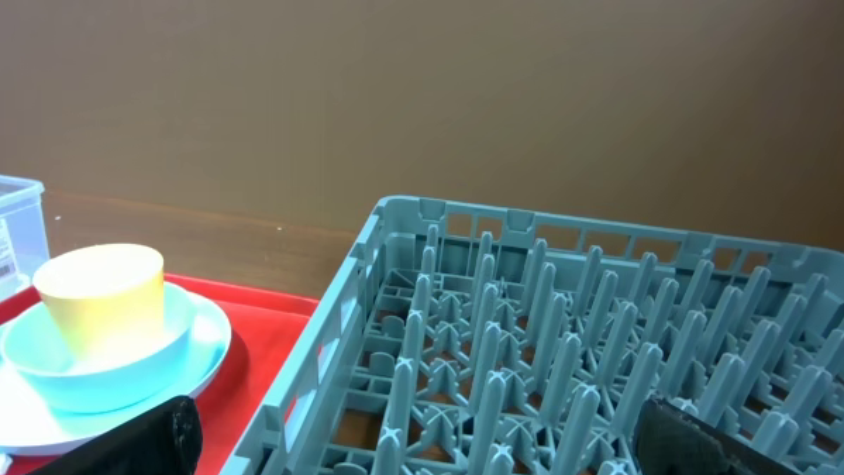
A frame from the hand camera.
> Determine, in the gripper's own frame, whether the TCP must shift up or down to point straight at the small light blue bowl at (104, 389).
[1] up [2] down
[2] down
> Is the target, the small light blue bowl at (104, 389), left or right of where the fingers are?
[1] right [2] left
[2] left
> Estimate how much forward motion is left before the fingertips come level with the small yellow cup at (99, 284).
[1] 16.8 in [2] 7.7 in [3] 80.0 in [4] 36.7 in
[2] 7.7 in
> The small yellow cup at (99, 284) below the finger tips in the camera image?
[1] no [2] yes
[1] no
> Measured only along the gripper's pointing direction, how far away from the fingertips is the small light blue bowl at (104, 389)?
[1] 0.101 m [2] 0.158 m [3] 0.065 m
[2] 0.158 m
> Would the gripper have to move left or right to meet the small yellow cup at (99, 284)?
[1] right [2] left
[2] left
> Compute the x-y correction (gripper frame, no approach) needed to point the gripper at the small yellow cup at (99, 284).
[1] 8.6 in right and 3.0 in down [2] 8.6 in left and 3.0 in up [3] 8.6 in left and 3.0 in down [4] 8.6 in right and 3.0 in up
[3] 8.6 in left and 3.0 in down
